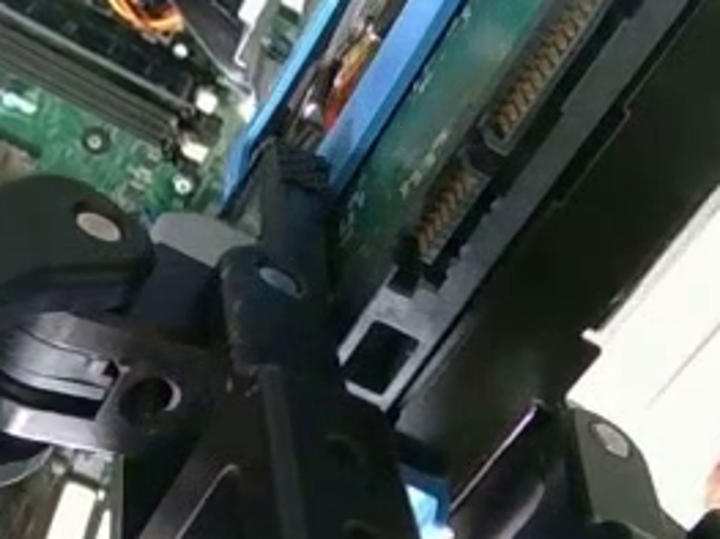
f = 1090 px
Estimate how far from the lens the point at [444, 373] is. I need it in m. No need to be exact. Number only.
0.13
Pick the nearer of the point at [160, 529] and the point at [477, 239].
point at [160, 529]
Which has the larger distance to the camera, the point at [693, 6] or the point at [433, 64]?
point at [433, 64]
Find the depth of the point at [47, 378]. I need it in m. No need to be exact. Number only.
0.10
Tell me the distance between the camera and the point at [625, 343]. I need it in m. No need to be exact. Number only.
0.50
